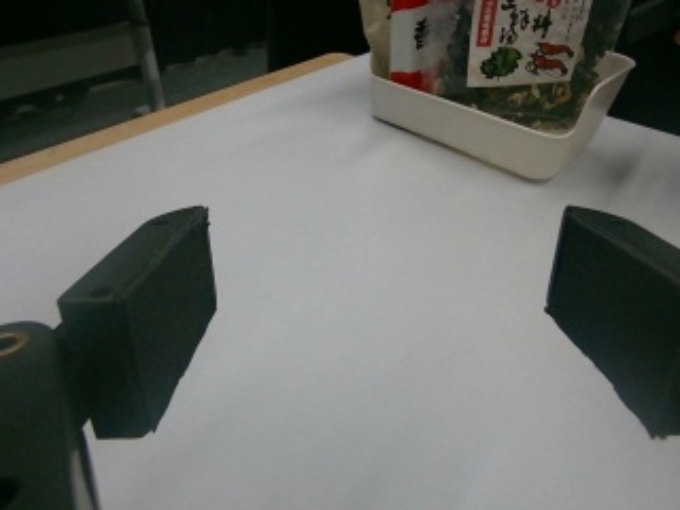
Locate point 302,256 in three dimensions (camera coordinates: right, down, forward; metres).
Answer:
(-0.026, 0.001, 0.335)

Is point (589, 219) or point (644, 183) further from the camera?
point (644, 183)

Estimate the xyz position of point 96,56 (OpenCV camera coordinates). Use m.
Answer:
(-0.879, -0.720, 1.683)

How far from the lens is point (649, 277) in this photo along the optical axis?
79 mm

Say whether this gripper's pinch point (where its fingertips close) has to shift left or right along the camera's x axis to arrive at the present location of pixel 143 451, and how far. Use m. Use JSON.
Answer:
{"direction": "left", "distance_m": 0.101}

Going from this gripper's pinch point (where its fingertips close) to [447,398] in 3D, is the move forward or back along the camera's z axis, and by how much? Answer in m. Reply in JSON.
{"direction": "forward", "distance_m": 0.142}

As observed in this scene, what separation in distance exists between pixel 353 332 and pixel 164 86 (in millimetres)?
2349

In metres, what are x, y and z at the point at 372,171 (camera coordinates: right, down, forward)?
(0.031, -0.079, 0.434)

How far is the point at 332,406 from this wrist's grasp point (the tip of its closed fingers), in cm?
16.0

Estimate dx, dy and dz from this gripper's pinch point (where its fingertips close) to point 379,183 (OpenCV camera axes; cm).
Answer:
(2.8, -6.0, 30.9)

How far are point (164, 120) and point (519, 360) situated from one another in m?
0.457

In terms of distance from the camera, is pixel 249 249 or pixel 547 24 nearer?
pixel 249 249

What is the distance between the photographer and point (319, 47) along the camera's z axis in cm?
151.7

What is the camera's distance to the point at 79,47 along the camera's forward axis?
1.625 metres

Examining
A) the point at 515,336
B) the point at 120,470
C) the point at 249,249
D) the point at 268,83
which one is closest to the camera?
the point at 120,470

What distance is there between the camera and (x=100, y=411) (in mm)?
73

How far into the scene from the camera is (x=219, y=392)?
0.811 ft

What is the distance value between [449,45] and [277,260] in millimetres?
270

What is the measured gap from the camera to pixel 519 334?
286mm

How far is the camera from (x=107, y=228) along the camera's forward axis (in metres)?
0.349

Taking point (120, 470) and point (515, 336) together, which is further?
point (515, 336)

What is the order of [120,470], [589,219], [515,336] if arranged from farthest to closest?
1. [515,336]
2. [120,470]
3. [589,219]

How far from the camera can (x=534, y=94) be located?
17.37 inches

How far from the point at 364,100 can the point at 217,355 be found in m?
0.400

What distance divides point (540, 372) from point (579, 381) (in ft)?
0.071

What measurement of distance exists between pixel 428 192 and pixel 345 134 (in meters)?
0.129

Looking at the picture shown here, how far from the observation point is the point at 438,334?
284 mm
